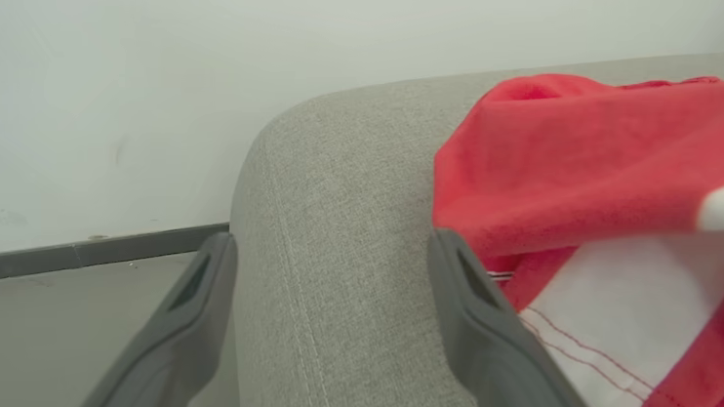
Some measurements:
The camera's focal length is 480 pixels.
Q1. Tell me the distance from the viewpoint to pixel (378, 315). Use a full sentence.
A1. By my estimate, pixel (378, 315) is 21.4 centimeters from the camera.

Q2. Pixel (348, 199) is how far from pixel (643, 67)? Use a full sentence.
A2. Measured in 3D, the distance from pixel (643, 67) to pixel (348, 199) is 28.8 centimeters.

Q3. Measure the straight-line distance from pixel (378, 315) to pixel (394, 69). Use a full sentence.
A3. The segment joining pixel (378, 315) and pixel (394, 69) has a length of 52.6 centimeters.

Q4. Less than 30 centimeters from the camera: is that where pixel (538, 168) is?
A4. Yes.

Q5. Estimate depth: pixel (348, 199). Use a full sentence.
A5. Measured from the camera, pixel (348, 199) is 28.0 centimeters away.

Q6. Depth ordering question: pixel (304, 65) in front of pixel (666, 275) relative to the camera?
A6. No.

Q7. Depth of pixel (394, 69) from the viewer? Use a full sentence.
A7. The scene depth at pixel (394, 69) is 68.8 centimeters.

